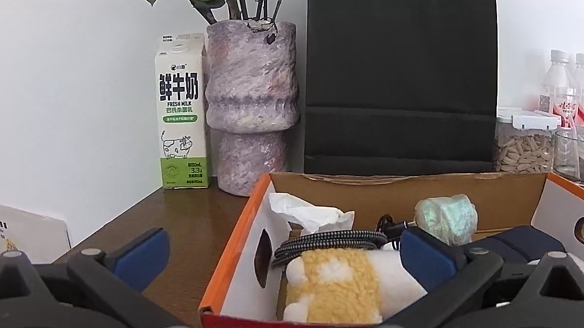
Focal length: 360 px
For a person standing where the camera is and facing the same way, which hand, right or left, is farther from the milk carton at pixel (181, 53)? right
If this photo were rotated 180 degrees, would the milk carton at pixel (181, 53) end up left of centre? no
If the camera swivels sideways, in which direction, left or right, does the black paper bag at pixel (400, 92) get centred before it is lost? right
